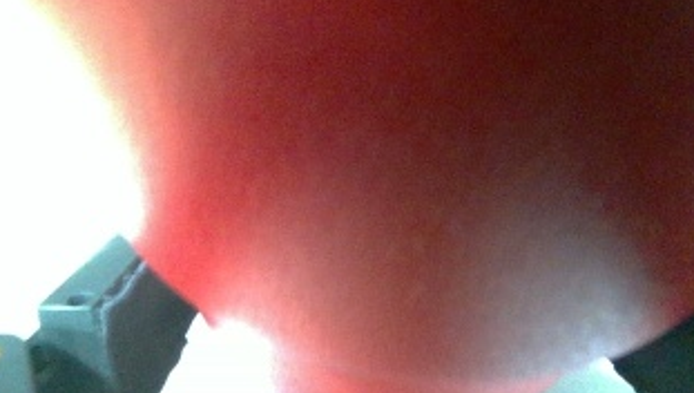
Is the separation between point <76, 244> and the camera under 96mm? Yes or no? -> No
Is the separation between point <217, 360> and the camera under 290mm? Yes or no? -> Yes
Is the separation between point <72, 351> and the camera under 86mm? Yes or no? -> Yes
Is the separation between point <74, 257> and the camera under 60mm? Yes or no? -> No
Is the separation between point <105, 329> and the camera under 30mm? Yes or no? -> No
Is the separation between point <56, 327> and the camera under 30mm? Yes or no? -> No
